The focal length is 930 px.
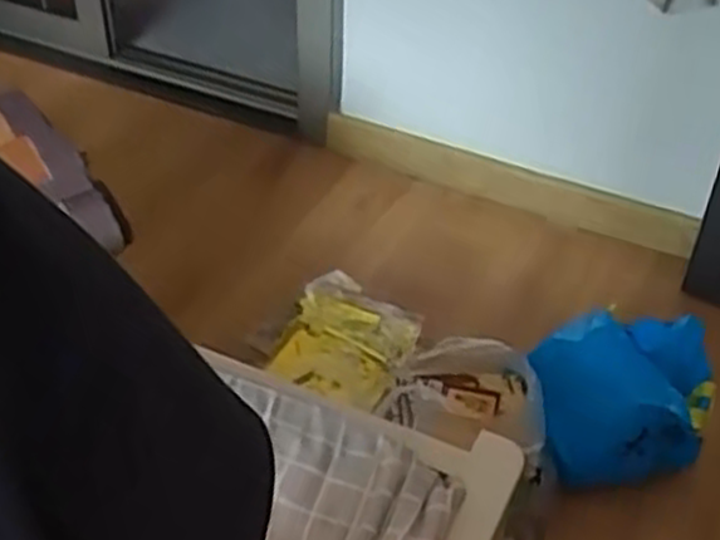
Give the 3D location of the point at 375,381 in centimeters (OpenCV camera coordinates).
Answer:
(2.5, 18.1, 152.5)

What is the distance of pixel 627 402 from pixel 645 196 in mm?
677

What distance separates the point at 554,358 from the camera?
1.412m

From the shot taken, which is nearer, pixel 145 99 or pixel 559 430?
pixel 559 430

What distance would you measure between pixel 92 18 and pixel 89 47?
2.65 inches

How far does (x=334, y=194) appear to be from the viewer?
74.95 inches

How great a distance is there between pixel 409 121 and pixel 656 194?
0.537m

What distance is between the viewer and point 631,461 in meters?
1.365

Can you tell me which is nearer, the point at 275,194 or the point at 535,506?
the point at 535,506

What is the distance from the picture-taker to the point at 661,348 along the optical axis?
131.1cm

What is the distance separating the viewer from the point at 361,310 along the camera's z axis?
164.4 cm

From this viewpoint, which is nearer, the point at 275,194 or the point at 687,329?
the point at 687,329

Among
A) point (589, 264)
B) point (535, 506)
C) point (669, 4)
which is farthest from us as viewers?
point (589, 264)

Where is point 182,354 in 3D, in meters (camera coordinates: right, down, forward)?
(-0.065, 0.031, 0.347)

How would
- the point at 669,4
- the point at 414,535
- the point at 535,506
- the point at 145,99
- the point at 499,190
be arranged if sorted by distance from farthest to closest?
the point at 145,99
the point at 499,190
the point at 669,4
the point at 535,506
the point at 414,535

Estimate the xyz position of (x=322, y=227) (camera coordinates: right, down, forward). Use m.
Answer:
(-0.077, -0.086, 1.921)

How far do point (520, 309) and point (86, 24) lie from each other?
4.107ft

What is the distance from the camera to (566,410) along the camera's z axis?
1.361 m

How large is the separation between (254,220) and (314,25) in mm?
423

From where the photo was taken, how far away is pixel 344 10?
1840 mm

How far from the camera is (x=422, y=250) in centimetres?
184.4

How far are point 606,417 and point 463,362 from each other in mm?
222

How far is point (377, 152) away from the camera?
194.5 cm
